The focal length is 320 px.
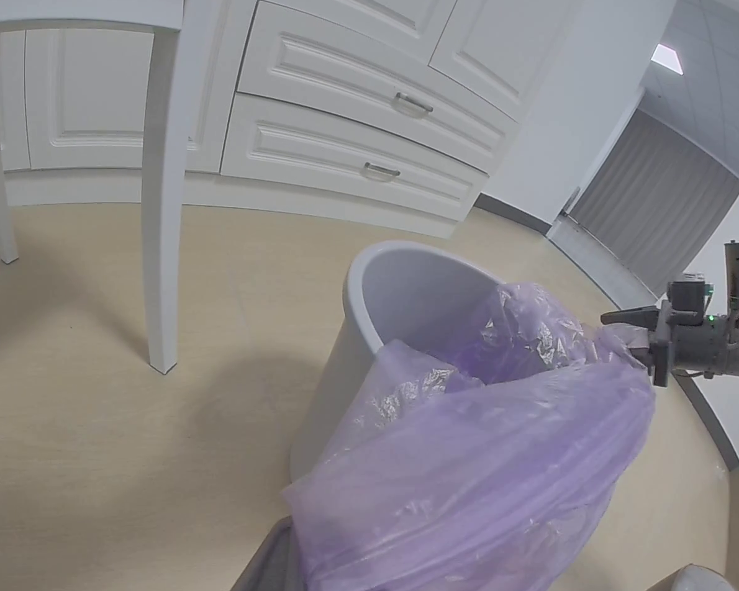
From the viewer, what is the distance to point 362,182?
84.4 centimetres

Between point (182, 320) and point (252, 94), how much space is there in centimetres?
47.4

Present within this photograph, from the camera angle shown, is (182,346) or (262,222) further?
(262,222)

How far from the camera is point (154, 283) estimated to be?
0.260 meters

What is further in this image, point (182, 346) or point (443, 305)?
point (182, 346)

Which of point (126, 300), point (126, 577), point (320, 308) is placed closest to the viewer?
point (126, 577)

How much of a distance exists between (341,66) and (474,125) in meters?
0.424

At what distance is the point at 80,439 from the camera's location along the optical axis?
219 millimetres

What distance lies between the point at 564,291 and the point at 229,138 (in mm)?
1505

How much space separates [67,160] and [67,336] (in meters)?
0.412

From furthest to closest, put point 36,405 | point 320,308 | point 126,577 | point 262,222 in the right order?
1. point 262,222
2. point 320,308
3. point 36,405
4. point 126,577

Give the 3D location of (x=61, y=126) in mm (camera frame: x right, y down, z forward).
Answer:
(-543, -353, 405)

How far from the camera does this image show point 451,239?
1188 millimetres

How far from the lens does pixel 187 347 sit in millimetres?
374

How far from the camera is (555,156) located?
6.335 feet

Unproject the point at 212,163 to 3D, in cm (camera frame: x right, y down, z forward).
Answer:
(-32.2, -29.6, 62.7)

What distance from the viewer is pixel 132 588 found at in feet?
0.487

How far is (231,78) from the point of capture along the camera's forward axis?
0.535m

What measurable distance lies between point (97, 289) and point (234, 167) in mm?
406

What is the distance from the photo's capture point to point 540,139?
179.1 cm

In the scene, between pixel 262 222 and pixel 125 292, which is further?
pixel 262 222

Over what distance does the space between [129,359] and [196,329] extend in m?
0.104

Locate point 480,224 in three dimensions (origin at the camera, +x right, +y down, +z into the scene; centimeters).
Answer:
(56.3, -36.4, 163.4)
